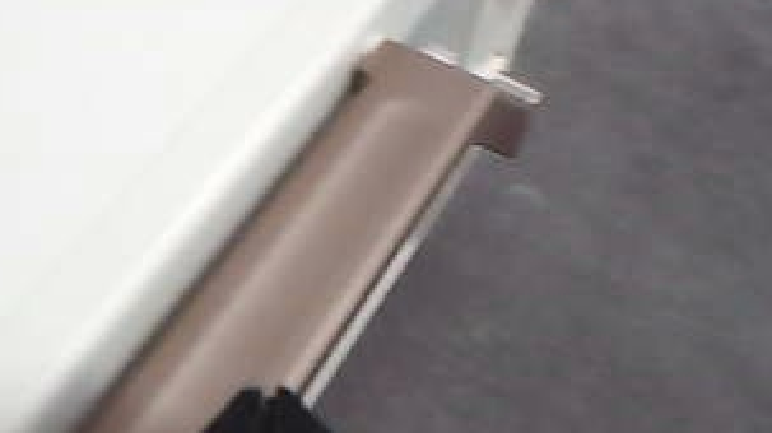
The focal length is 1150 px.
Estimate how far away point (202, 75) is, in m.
0.207
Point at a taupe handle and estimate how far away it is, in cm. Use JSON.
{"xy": [281, 294], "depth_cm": 19.3}
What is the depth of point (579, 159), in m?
0.488
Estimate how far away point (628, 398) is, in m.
0.412
